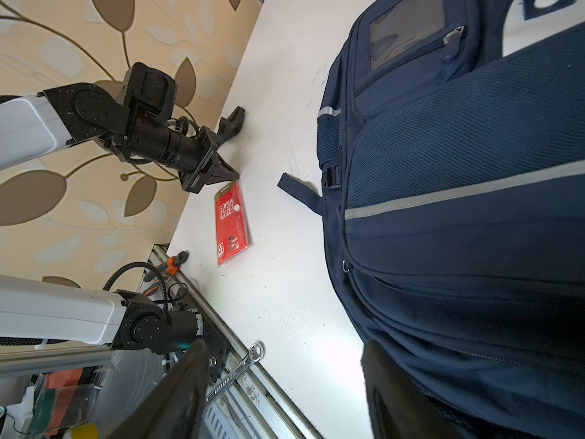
which nearer the point at (178, 341) vs the point at (376, 239) ... The point at (376, 239)
the point at (36, 317) camera range ... 26.6 centimetres
estimated depth of the point at (287, 50) ... 51.4 centimetres
depth margin the point at (195, 224) over the point at (561, 126) ... 42.6 centimetres
